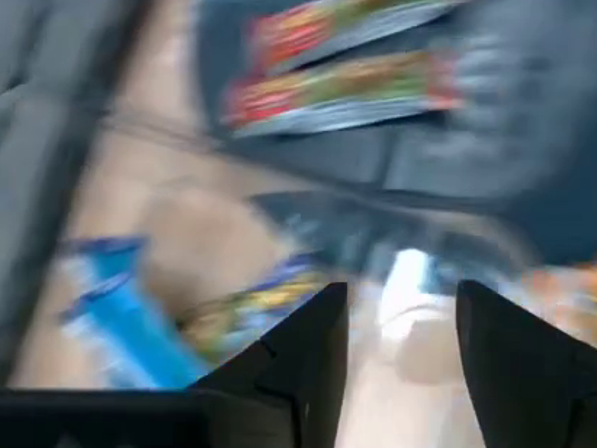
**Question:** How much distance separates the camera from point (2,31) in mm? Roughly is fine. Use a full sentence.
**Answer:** Relative to the camera, point (2,31) sits at a depth of 380 millimetres.

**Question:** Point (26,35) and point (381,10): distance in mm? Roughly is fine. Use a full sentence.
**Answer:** Point (26,35) and point (381,10) are 265 millimetres apart.

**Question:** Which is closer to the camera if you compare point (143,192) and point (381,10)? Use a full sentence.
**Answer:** Point (143,192) and point (381,10) differ in depth, and the closer of them is point (381,10).

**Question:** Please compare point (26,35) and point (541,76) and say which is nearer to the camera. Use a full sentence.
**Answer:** Of the two, point (26,35) and point (541,76), the one nearest the camera is point (541,76).

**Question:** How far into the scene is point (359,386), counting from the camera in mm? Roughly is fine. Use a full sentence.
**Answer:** Seen from the camera, point (359,386) lies at a depth of 245 millimetres.

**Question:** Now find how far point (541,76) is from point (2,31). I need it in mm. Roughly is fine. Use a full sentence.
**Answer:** The actual distance between point (2,31) and point (541,76) is close to 382 millimetres.

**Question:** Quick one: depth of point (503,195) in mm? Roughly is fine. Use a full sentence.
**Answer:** The picture puts point (503,195) at a depth of 231 millimetres.

